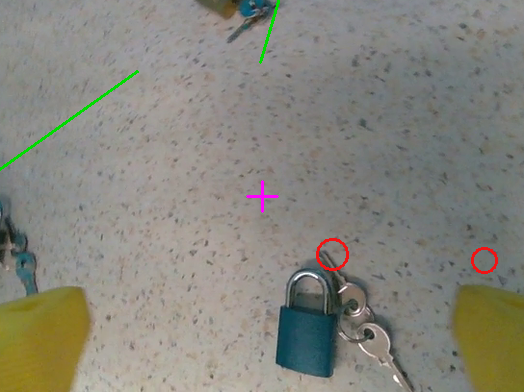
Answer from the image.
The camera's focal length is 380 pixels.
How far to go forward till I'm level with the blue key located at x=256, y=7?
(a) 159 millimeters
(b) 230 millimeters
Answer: a
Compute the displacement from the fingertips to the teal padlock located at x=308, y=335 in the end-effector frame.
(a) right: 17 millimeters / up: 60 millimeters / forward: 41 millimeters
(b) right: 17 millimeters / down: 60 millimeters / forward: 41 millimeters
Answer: b
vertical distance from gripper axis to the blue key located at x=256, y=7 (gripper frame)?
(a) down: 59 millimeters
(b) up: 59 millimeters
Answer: b
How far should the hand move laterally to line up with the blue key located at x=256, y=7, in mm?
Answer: Left: 7 millimeters.
